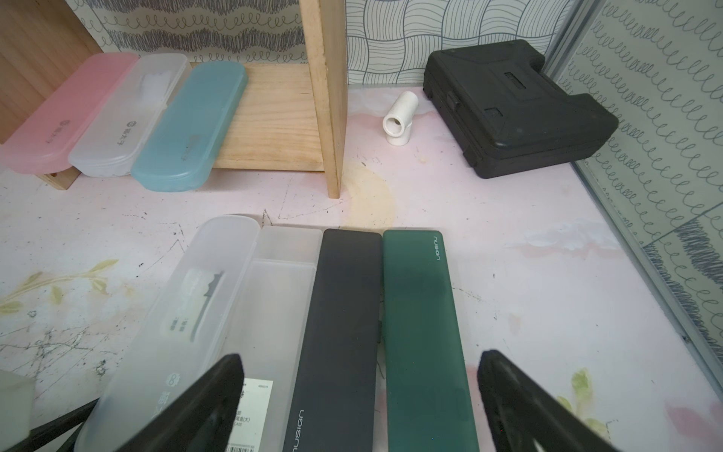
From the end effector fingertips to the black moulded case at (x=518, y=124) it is 14 in.
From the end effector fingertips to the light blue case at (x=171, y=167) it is 11 in.
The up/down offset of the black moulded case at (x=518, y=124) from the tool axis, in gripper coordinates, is 2 in up.
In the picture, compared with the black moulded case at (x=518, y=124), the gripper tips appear lower.
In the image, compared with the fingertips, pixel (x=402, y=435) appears lower.
